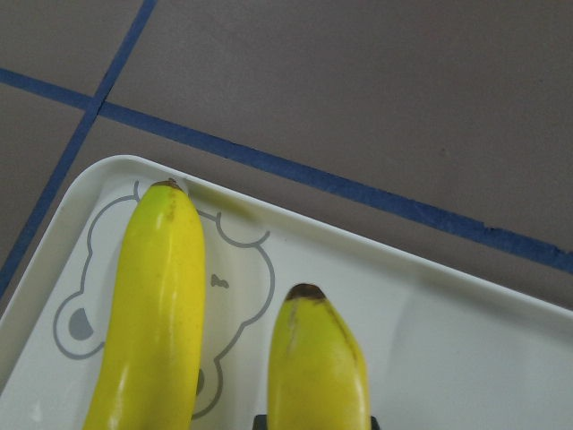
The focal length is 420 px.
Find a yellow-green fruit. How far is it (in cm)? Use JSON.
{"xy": [146, 389], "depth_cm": 16.4}
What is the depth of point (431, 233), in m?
0.194
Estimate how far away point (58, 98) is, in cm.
26.9
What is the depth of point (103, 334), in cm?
21.6
